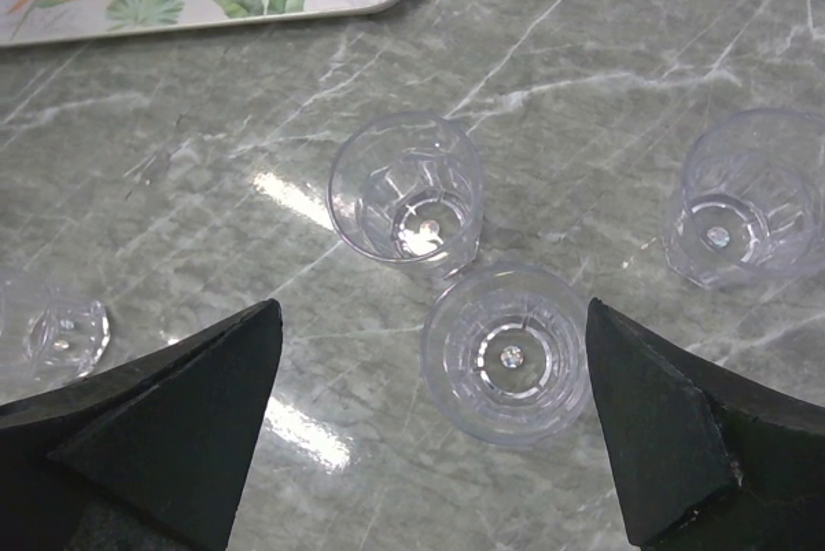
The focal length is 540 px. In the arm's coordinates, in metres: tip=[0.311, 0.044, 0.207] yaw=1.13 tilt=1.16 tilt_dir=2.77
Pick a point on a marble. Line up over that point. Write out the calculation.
Marble: at (584, 46)
Going straight down, the gripper lands at: (491, 363)
Gap right in the picture: about 0.069 m
Gap up in the picture: about 0.221 m
Picture right, in the arm's axes = (cos(yaw), sin(yaw)) = (cos(1.13), sin(1.13)) = (0.427, 0.904)
Picture up, in the arm's axes = (-sin(yaw), cos(yaw)) = (-0.904, 0.427)
Move = gap right * picture right + gap up * picture up = 0.069 * (0.427, 0.904) + 0.221 * (-0.904, 0.427) = (-0.170, 0.157) m
Target = tip + move = (0.311, 0.044) + (-0.170, 0.157) = (0.141, 0.201) m
Length of the move = sqrt((-0.170)^2 + 0.157^2) = 0.231 m
Lined up to begin with (within 0.02 m)? 0.231 >= 0.02, so no
